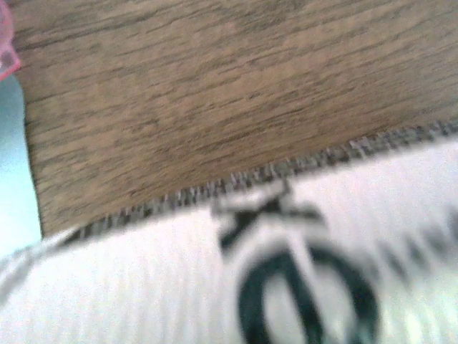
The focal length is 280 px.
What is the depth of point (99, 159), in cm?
8.6
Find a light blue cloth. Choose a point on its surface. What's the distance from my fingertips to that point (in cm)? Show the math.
Where the fingertips would meet: at (233, 276), depth ≈ 9.5 cm
Light blue cloth: at (19, 218), depth ≈ 8.6 cm
Ahead = object depth - fingertip depth = 8.6 - 9.5 = -0.9 cm
Right of the fingertips ≈ -6.7 cm
Down from the fingertips ≈ -2.1 cm
Distance = √(ahead² + right² + down²) = √((-0.9)² + (-6.7)² + (-2.1)²) = 7.1 cm
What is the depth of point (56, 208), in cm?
8.7
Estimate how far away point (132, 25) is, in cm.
8.0
